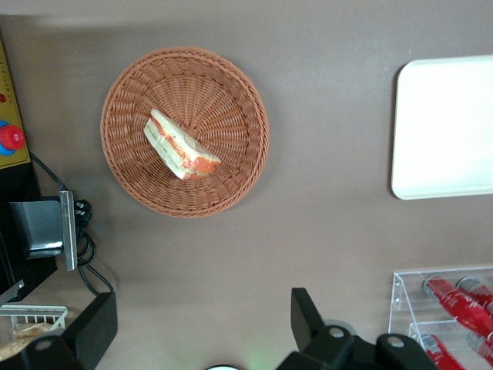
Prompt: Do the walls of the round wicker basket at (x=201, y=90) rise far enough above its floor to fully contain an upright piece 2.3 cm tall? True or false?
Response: true

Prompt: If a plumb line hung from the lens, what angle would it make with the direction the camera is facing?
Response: 12 degrees

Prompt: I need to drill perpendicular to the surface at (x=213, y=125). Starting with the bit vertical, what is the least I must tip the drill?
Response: 0 degrees

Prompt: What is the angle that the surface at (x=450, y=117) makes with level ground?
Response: 1 degree

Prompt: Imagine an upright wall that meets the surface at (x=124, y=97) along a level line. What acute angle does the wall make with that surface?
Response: 31 degrees

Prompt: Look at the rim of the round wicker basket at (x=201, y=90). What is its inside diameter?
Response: 27.6 cm

